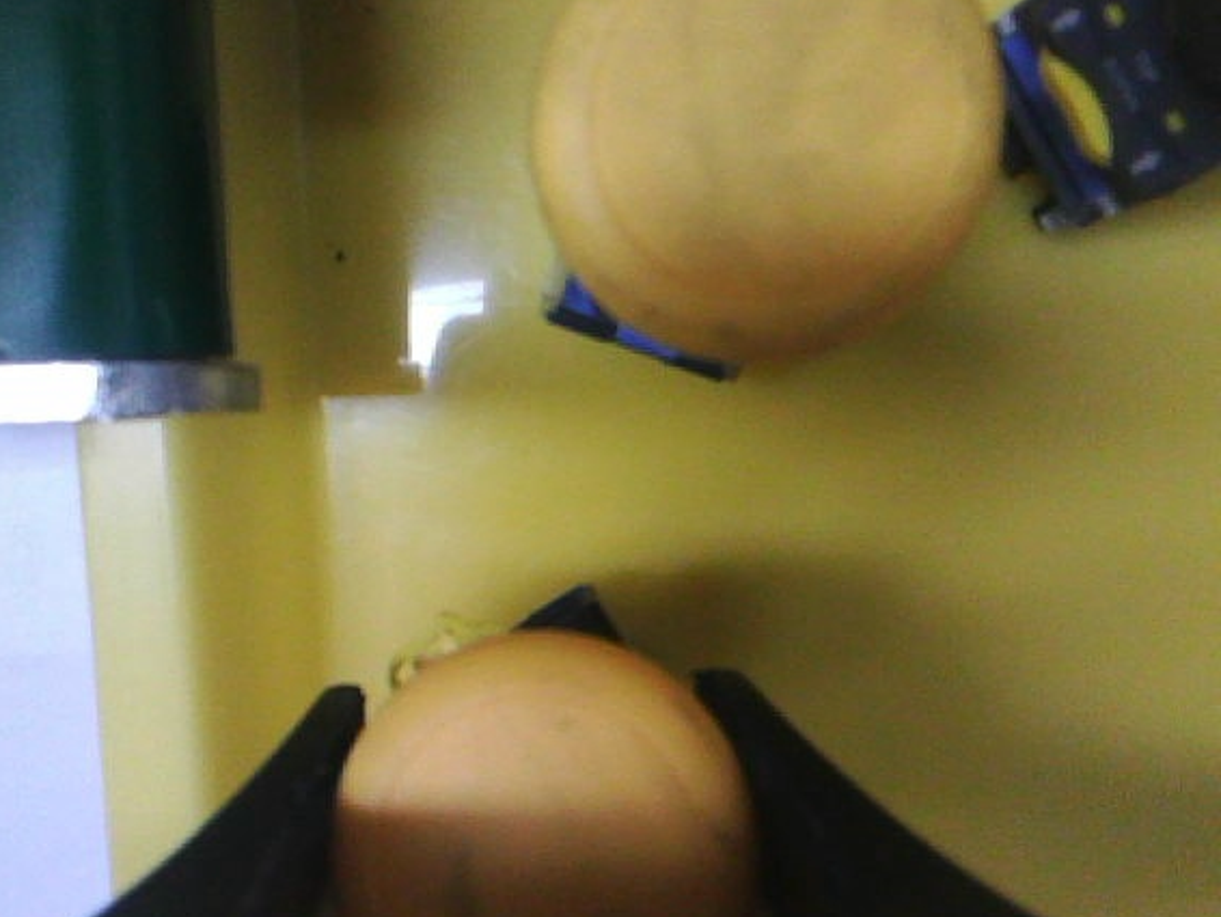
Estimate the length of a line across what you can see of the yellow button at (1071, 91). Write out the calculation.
True size ≈ 1.4 cm
Opposite edges: (1051, 55), (1110, 160)
Size in the image = √((1110 - 1051)² + (160 - 55)²) = 120 px
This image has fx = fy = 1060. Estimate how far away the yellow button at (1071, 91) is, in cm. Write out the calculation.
Depth = focal length × true size / size in the image = 1060 × 1.4 / 120 = 12.4 cm
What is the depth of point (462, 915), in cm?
8.7
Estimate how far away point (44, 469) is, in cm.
17.3
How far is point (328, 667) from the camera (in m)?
0.171
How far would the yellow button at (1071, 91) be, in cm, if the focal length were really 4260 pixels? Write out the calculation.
Depth = focal length × true size / size in the image = 4260 × 1.4 / 120 = 49.7 cm
